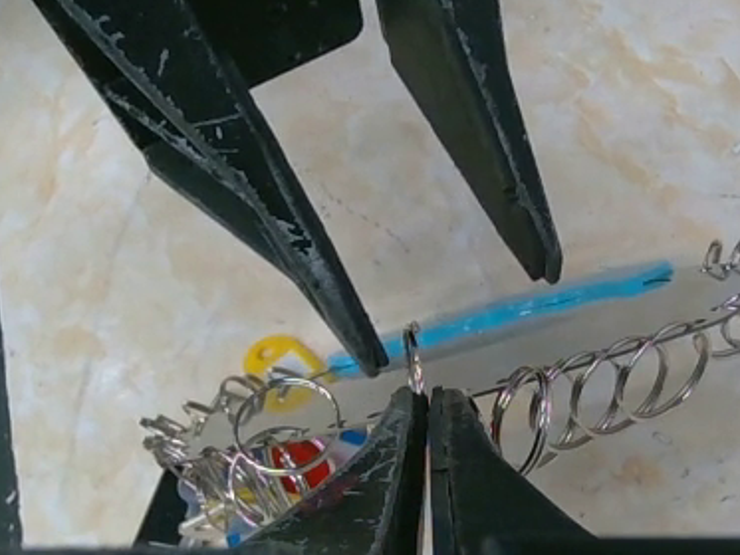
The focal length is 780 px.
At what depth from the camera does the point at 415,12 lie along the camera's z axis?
151 mm

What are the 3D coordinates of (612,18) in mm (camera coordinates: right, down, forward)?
(100, -107, 316)

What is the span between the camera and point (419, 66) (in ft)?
0.549

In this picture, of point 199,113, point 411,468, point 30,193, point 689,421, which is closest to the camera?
point 411,468

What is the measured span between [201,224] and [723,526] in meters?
0.221

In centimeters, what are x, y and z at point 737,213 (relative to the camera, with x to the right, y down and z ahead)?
(13.3, -2.4, 27.0)

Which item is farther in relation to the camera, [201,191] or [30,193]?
[30,193]

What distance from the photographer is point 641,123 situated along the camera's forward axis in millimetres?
293

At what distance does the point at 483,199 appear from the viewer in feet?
0.550

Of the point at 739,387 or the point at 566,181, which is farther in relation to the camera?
the point at 566,181

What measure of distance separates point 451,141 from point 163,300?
0.172 m

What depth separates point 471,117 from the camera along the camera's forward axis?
14.8 cm

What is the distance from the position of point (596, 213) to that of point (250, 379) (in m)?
0.139

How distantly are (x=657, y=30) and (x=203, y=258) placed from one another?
204mm

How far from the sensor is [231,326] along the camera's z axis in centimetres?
29.7

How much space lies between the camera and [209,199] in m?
0.178

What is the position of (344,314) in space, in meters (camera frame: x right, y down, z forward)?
(-0.004, 0.007, 0.144)

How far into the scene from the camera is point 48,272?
1.068 ft

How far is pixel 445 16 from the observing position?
0.137 metres

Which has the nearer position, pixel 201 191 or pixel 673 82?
pixel 201 191

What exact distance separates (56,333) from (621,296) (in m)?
0.215

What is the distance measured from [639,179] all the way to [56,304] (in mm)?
231

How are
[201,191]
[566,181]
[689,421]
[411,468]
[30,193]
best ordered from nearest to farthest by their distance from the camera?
[411,468]
[201,191]
[689,421]
[566,181]
[30,193]
